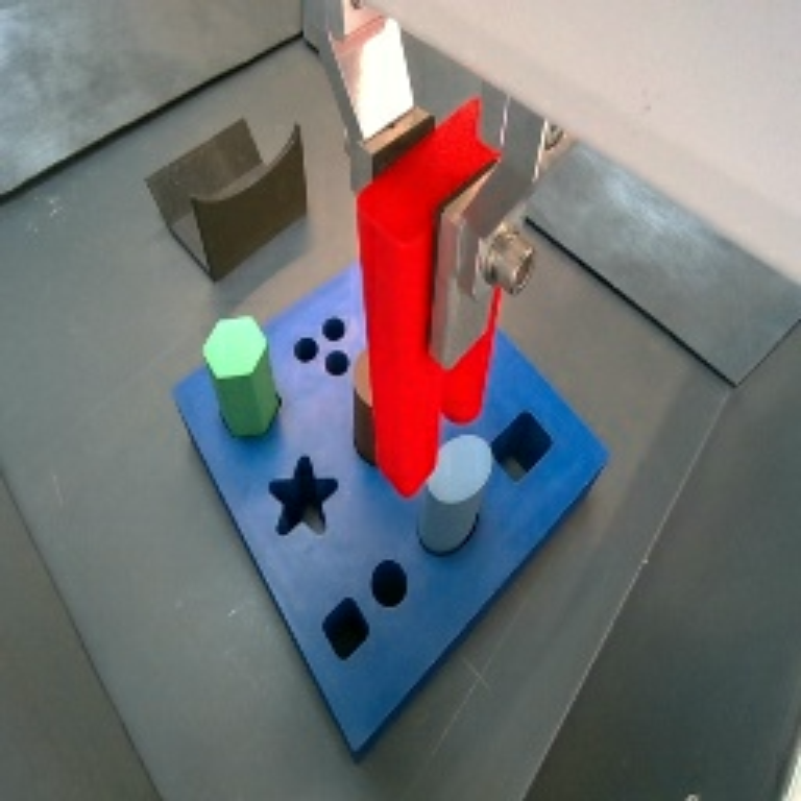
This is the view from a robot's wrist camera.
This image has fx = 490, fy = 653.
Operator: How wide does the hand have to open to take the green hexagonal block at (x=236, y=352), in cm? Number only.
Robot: 4
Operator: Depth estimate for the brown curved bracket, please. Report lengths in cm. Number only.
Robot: 44
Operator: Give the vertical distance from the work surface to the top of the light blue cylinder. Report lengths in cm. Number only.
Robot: 10
